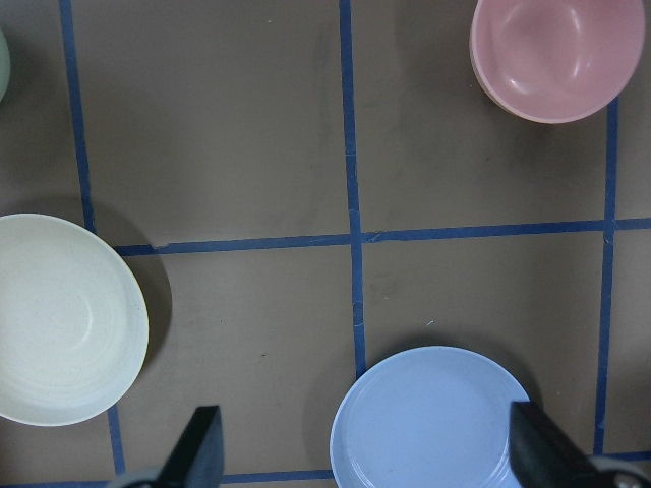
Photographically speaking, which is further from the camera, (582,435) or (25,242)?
(582,435)

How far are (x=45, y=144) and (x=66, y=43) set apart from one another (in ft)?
0.303

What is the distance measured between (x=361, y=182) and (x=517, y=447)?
0.319 m

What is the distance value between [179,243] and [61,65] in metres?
0.188

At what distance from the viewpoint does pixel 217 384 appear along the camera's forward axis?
0.463 m

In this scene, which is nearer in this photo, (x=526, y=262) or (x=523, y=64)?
(x=523, y=64)

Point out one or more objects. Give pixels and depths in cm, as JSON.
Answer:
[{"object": "blue plate", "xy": [431, 421], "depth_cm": 46.8}, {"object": "cream plate", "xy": [62, 319], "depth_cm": 44.8}]

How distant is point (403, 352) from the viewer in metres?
0.438

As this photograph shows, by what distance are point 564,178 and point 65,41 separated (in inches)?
18.37

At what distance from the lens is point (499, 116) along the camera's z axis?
42.9 centimetres

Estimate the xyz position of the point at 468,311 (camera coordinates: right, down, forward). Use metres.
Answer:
(0.135, 0.065, 0.455)

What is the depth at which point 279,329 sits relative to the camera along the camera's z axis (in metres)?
0.456

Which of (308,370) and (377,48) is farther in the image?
(308,370)

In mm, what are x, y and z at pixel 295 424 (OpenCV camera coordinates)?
(-32, 179, 470)

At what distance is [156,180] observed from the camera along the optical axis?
435 millimetres

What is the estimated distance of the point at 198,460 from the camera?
4.74 inches

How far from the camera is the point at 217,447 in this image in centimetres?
14.0

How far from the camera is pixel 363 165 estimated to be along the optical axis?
434mm
